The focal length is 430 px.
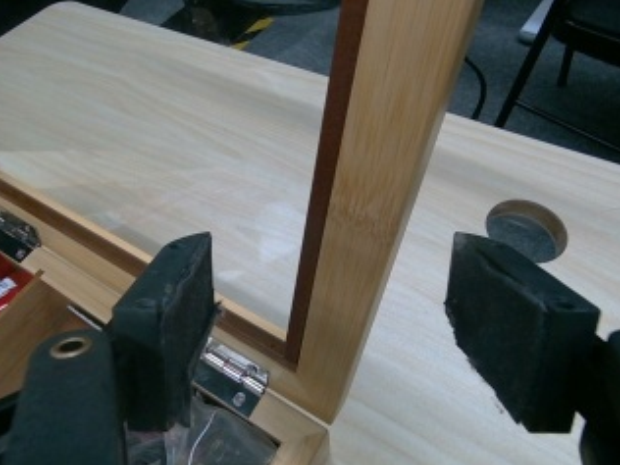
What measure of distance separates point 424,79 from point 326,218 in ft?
0.136

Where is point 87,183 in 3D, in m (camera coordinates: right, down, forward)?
(-0.172, -0.038, 0.320)

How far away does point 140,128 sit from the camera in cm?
35.0

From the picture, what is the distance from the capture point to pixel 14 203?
0.200 metres

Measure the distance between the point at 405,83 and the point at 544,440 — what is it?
21.2cm

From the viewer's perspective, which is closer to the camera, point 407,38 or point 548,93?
point 407,38

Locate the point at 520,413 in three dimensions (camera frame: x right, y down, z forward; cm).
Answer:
(3.5, 3.0, 7.2)

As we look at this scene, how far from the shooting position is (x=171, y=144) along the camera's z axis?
33.9 centimetres

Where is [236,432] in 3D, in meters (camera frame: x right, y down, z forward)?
(-0.028, 0.076, 0.159)

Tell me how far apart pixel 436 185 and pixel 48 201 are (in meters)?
0.242

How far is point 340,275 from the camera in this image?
0.116m

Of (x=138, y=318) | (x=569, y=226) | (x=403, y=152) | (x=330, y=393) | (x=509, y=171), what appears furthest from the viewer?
(x=509, y=171)

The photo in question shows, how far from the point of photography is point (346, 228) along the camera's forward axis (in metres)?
0.106

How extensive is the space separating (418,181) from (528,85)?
4.637 feet

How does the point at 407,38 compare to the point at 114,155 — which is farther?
the point at 114,155

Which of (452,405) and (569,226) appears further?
(569,226)

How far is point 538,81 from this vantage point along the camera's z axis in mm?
1299

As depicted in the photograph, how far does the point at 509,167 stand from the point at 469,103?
1.071 metres

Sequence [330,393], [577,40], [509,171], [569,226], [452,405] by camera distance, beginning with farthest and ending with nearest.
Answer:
[577,40] → [509,171] → [569,226] → [452,405] → [330,393]

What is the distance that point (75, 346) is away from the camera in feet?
0.203

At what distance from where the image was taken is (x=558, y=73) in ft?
4.297

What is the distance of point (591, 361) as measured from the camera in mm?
68

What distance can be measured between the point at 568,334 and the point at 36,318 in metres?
0.219
